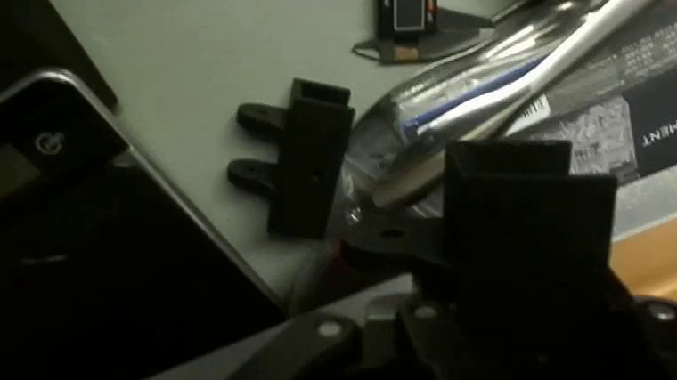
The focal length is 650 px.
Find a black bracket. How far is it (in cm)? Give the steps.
Pixel: (295, 181)
Edges: (270, 232), (303, 79)
Apparent size = √((303 − 270)² + (232 − 79)²) = 157 px
True size ≈ 8.5 cm
Distance from the camera = focal length × true size ÷ apparent size = 650 × 8.5 ÷ 157 = 35.2 cm
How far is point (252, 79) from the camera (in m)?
0.348
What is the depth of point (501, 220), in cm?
13.8
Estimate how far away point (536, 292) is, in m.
0.138
